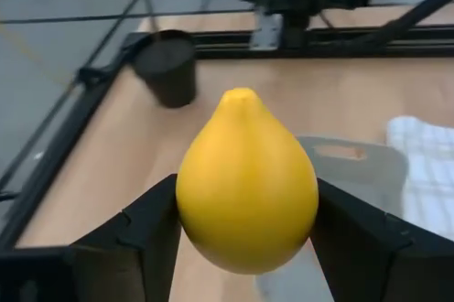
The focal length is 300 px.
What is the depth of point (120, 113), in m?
0.547
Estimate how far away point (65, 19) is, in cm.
265.2
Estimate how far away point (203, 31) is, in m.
0.655
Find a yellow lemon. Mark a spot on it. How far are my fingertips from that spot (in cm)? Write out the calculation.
Where the fingertips would meet: pixel (248, 191), depth ≈ 11.0 cm
Yellow lemon: pixel (248, 190), depth ≈ 7.3 cm
Ahead = object depth − fingertip depth = 7.3 − 11.0 = -3.7 cm
Right of the fingertips ≈ -0.3 cm
Down from the fingertips ≈ -0.6 cm
Distance = √(ahead² + right² + down²) = √((-3.7)² + (-0.3)² + (-0.6)²) = 3.8 cm
